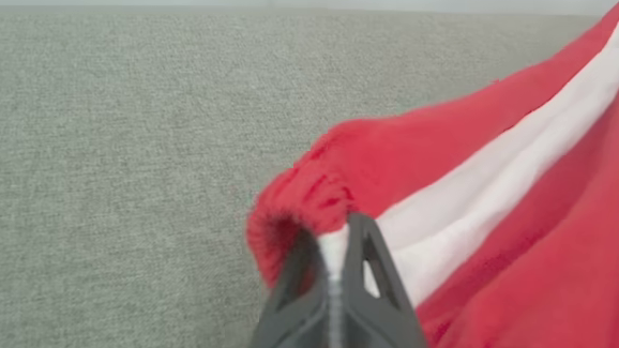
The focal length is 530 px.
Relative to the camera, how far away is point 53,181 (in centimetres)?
17.2

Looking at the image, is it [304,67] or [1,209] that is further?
[304,67]

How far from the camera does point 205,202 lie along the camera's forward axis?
175 mm

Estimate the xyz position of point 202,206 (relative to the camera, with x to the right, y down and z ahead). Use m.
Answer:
(-0.036, 0.011, 0.174)

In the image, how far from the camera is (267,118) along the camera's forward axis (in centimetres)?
21.6

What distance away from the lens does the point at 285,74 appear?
0.247m

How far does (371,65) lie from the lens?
0.268 metres

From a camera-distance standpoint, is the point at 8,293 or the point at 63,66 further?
the point at 63,66

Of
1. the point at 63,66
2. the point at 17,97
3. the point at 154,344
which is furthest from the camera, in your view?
the point at 63,66

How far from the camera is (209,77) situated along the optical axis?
0.773ft

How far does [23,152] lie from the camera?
18.1cm

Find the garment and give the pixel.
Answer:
[606,259]

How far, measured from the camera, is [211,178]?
0.184 meters

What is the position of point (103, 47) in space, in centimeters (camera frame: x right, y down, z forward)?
(-9.5, -5.8, 24.5)

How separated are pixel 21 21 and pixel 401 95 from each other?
0.611 ft

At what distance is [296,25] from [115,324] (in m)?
0.212

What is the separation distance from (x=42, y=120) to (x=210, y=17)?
0.126 metres

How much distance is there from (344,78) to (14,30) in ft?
0.513
